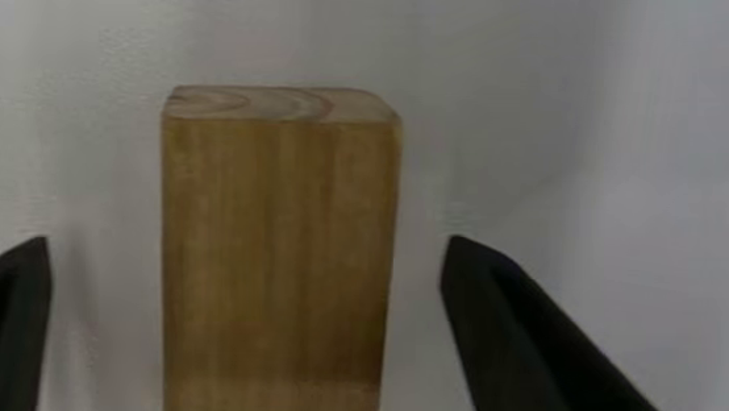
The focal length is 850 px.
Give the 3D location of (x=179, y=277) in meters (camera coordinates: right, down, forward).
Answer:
(-0.025, 0.010, 0.112)

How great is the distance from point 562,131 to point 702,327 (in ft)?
0.134

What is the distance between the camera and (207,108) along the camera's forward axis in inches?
4.40

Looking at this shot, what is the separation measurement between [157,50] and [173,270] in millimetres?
34

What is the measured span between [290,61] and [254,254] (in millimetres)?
31

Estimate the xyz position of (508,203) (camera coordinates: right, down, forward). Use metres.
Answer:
(0.021, 0.000, 0.136)

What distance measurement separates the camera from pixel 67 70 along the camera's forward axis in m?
0.122

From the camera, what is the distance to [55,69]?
122mm

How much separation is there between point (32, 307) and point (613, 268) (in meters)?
0.089

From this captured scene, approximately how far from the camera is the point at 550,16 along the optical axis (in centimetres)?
13.0

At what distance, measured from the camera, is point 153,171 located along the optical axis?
0.418 ft

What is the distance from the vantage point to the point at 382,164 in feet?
0.367

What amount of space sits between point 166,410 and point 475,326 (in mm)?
44

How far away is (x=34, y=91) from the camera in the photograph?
0.400 feet

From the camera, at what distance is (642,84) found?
0.441ft

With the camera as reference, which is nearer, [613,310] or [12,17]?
[12,17]

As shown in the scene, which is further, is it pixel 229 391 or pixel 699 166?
pixel 699 166

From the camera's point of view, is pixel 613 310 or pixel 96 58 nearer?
pixel 96 58

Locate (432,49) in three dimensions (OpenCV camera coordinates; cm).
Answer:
(0.9, -2.2, 12.9)

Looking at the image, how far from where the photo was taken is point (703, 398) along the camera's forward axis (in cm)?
15.0

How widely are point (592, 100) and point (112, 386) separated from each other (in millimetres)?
87
